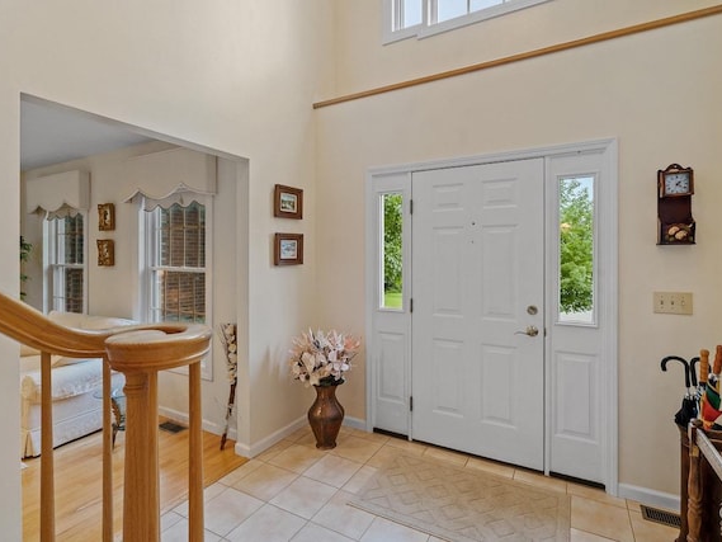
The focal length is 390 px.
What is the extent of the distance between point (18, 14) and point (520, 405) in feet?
10.8

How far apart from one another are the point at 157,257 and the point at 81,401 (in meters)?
1.36

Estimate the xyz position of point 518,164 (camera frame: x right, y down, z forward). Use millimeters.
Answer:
(1035, -700, 2502)

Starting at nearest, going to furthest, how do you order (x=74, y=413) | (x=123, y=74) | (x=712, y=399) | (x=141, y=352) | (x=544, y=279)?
1. (x=141, y=352)
2. (x=712, y=399)
3. (x=123, y=74)
4. (x=544, y=279)
5. (x=74, y=413)

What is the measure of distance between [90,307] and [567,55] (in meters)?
4.80

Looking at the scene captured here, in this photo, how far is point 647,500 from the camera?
84.8 inches

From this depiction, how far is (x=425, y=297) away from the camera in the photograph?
2878mm

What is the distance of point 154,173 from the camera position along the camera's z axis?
3.43 m

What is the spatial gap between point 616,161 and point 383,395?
7.43 feet

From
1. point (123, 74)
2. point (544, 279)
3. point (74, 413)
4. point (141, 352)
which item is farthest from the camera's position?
point (74, 413)

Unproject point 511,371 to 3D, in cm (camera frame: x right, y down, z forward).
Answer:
(101, 67, 256)

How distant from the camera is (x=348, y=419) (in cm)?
323

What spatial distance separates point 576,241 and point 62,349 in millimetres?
2531

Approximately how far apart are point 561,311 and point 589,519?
3.75ft

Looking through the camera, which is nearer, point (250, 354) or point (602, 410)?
point (602, 410)

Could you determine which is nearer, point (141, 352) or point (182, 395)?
point (141, 352)

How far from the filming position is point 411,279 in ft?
9.64

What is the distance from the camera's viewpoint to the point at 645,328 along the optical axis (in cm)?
216

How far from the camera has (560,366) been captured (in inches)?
94.5

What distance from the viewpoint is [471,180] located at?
8.75 ft

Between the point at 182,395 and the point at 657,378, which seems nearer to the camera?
the point at 657,378

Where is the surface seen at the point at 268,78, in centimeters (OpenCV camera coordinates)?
(-68, -143, 288)

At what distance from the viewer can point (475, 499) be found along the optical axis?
2.24 metres
